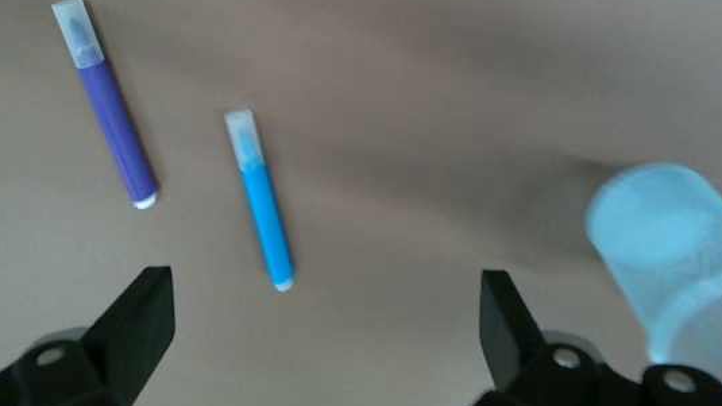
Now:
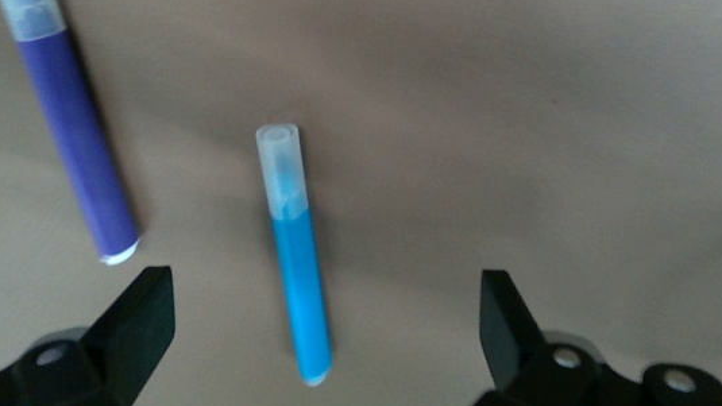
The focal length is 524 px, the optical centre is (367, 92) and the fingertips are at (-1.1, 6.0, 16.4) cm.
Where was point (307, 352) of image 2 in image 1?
[274, 264]
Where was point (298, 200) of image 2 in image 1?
[256, 157]
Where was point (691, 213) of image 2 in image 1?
[520, 156]
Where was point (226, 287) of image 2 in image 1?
[217, 222]
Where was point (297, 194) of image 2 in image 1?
[255, 154]
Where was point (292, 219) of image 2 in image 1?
[253, 170]
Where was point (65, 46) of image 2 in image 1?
[105, 70]
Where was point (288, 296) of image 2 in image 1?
[257, 228]
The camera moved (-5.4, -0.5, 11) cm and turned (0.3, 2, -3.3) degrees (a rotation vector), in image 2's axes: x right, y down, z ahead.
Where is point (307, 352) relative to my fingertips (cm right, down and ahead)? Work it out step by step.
In image 1: (274, 264)
Lens distortion: small
Corrected for the turn = (274, 264) rotated by (-0.3, -2, 3.3) degrees = (245, 262)
Disparity in y = 262 - 352 = -90 px
Pixels from centre = 262 - 92 = 170 px
Depth = (focal length * move down - pixels from centre * move ahead) / disparity = (524 * (-0.5) - 170 * 11) / (-90) = (-262 - 1870) / (-90) = -2132 / (-90) = 23.7 cm
Right of the camera ~ -2.8 cm
Down from the camera ~ 11.9 cm
Offset = (right, down, depth) - fingertips = (-2.8, 11.9, 23.7) - (-1.1, 6.0, 16.4) = (-1.7, 5.9, 7.3) cm
If I closed now, would that point be between the fingertips? no
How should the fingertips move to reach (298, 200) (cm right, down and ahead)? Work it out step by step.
In image 1: (256, 157)
Lens distortion: small
Corrected for the turn = (256, 157) rotated by (-0.3, -2, 3.3) degrees = (233, 153)
Disparity in x = 233 - 298 = -65 px
Pixels from centre = 233 - 367 = -134 px
Depth = (focal length * move right - pixels from centre * move ahead) / disparity = (524 * (-5.4) - (-134) * 11) / (-65) = (-2829.6 - (-1474)) / (-65) = -1355.6 / (-65) = 20.9 cm
Right of the camera = (x - centre x) * depth / focal length = (298 - 367) * 20.9 / 524 = -2.8 cm
Down from the camera = (y - centre y) * depth / focal length = (200 - 92) * 20.9 / 524 = 4.3 cm
Offset = (right, down, depth) - fingertips = (-2.8, 4.3, 20.9) - (-1.1, 6.0, 16.4) = (-1.7, -1.7, 4.5) cm
If I closed now, would that point be between the fingertips? no
